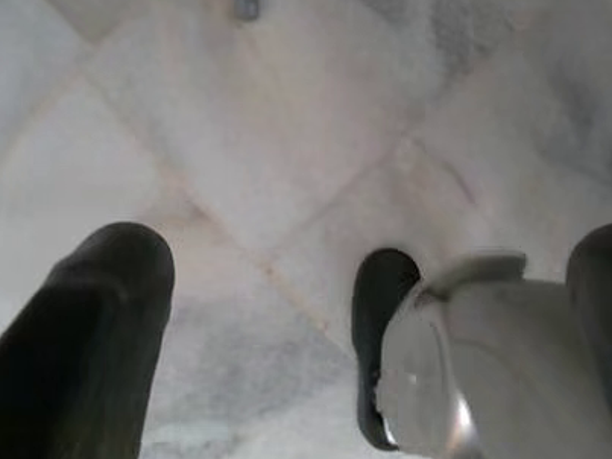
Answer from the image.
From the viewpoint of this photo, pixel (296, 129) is 0.607 meters away.
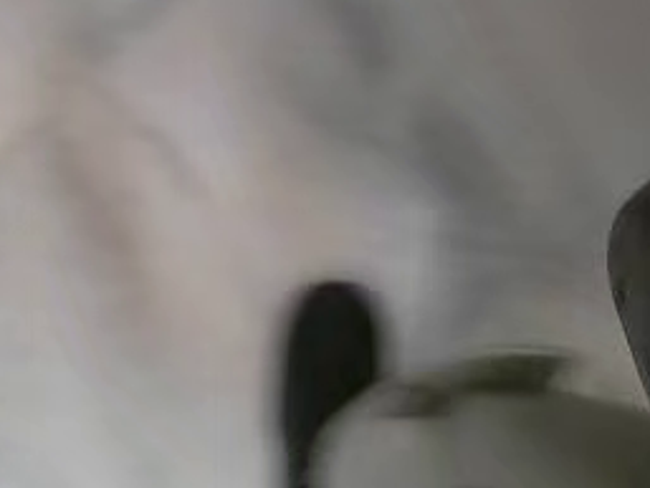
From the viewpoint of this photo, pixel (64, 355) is 0.608 meters away.
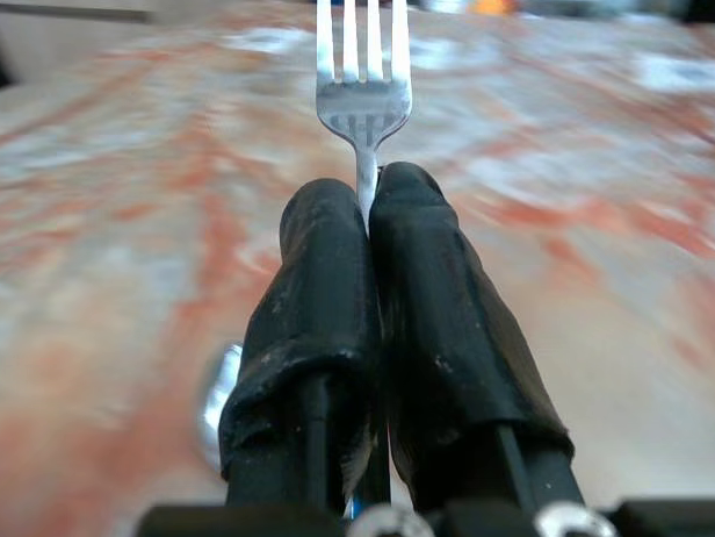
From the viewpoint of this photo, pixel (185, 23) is 0.817 meters away.
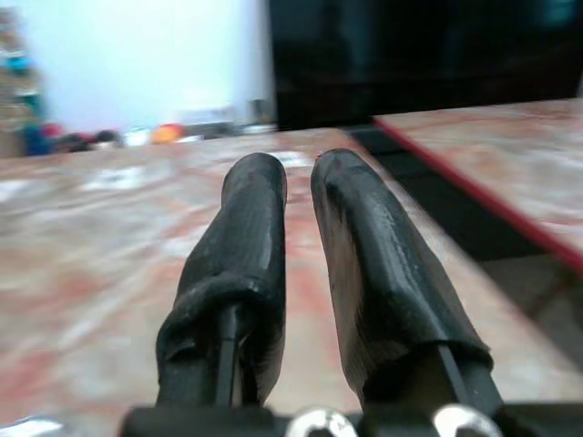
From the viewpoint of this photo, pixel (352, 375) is 0.077 meters away.
